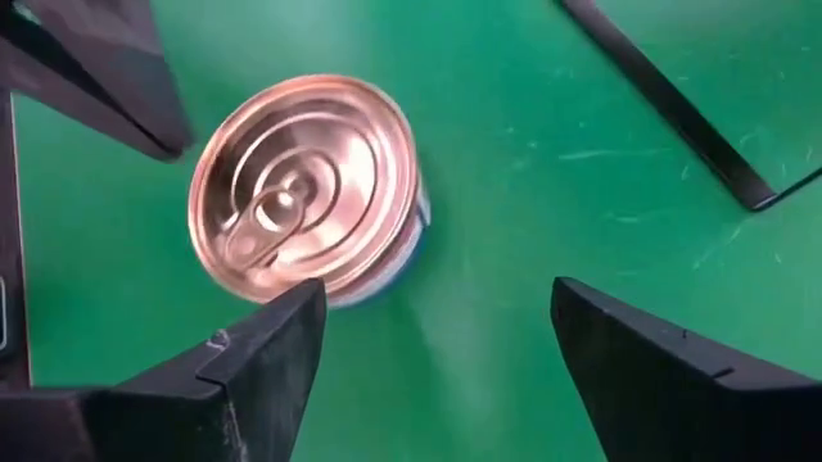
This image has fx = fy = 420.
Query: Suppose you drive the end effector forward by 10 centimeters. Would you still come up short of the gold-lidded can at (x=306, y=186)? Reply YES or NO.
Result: NO.
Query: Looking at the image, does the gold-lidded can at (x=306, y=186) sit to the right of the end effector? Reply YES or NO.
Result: NO.
